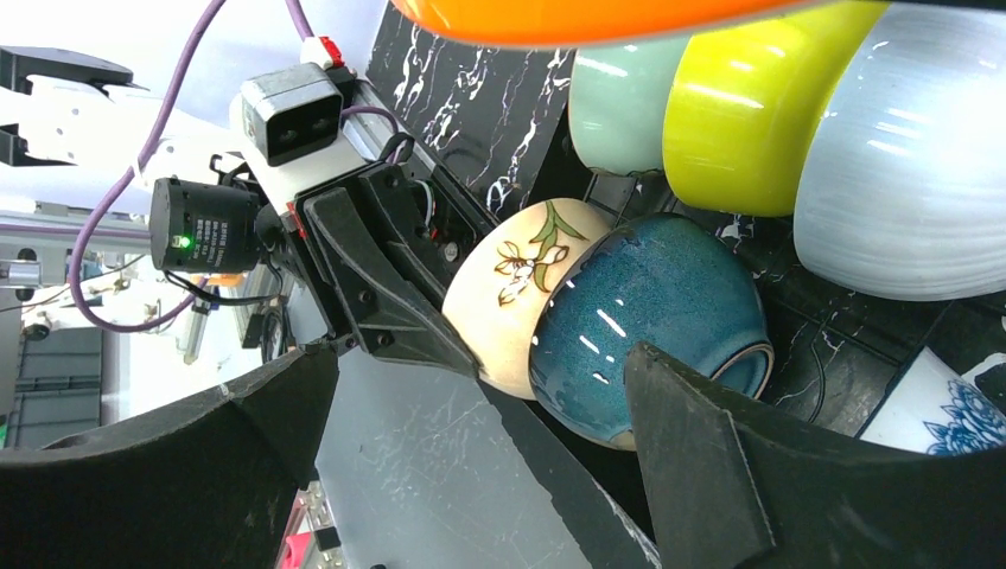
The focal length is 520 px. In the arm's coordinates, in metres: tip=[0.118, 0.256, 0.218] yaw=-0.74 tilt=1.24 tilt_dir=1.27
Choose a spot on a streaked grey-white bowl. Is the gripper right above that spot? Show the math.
Streaked grey-white bowl: pixel (899, 218)
Going straight down, the gripper lands at: (779, 357)
Offset right in the picture: about 0.083 m
Offset up in the picture: about 0.037 m
Picture right, in the arm's axes = (cos(yaw), sin(yaw)) = (cos(-0.74), sin(-0.74)) = (0.738, -0.674)
Picture up, in the arm's axes = (-sin(yaw), cos(yaw)) = (0.674, 0.738)
Move = offset right * picture right + offset up * picture up = 0.083 * (0.738, -0.674) + 0.037 * (0.674, 0.738) = (0.086, -0.029) m
New position = tip + move = (0.118, 0.256) + (0.086, -0.029) = (0.204, 0.227) m
Length of the move = sqrt(0.086^2 + (-0.029)^2) = 0.091 m
Lined up (within 0.02 m)? 0.091 >= 0.02, so no
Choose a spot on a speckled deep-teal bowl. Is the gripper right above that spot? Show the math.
Speckled deep-teal bowl: pixel (659, 287)
Going straight down, the gripper lands at: (779, 357)
Offset right in the picture: about -0.001 m
Offset up in the picture: about 0.028 m
Picture right, in the arm's axes = (cos(yaw), sin(yaw)) = (cos(-0.74), sin(-0.74)) = (0.738, -0.674)
Picture up, in the arm's axes = (-sin(yaw), cos(yaw)) = (0.674, 0.738)
Move = offset right * picture right + offset up * picture up = -0.001 * (0.738, -0.674) + 0.028 * (0.674, 0.738) = (0.018, 0.021) m
New position = tip + move = (0.118, 0.256) + (0.018, 0.021) = (0.136, 0.277) m
Length of the move = sqrt(0.018^2 + 0.021^2) = 0.028 m
Lined up (within 0.02 m)? 0.028 >= 0.02, so no
